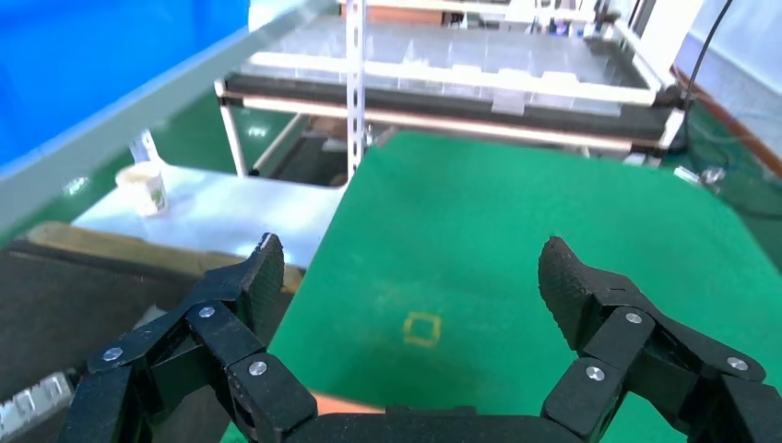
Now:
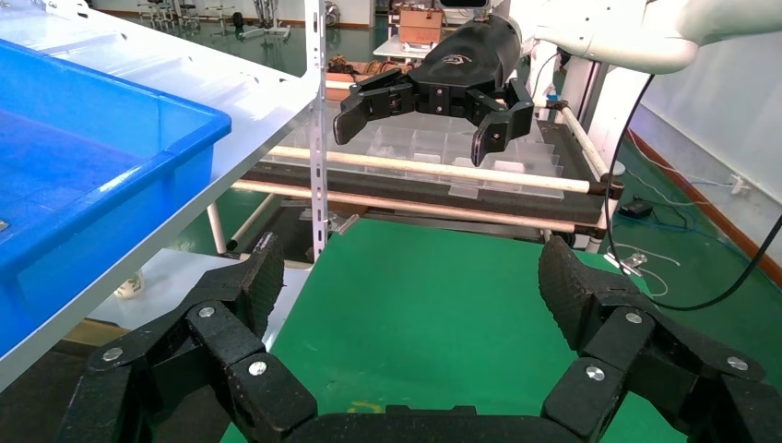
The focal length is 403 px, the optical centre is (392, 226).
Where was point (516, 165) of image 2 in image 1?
[568, 76]
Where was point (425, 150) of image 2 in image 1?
[464, 63]
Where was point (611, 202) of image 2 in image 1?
[678, 116]
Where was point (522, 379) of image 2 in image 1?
hidden
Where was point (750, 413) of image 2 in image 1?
on the gripper
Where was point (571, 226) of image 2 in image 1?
[628, 145]
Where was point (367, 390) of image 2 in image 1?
[423, 303]
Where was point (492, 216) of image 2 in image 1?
[539, 134]
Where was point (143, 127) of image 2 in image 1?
out of view
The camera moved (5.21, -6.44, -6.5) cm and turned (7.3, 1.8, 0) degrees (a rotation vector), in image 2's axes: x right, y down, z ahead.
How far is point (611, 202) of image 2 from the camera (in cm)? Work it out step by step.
Match in image 1: (678, 116)
Lens distortion: small
Without the rotation = (678, 116) rotated by (-7.3, -1.8, 0) degrees = (652, 171)
Disparity in x = 652 - 611 = 41 px
Pixels from centre = 652 - 392 = 260 px
Depth = (focal length × move right - pixels from centre × move ahead) / disparity = (403 × 5.21 - 260 × (-6.5)) / 41 = (2099.63 - (-1690)) / 41 = 3789.63 / 41 = 92.4 cm
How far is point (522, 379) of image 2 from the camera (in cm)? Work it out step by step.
Match in image 1: hidden, so can't triangulate
Depth ≈ 53.0 cm
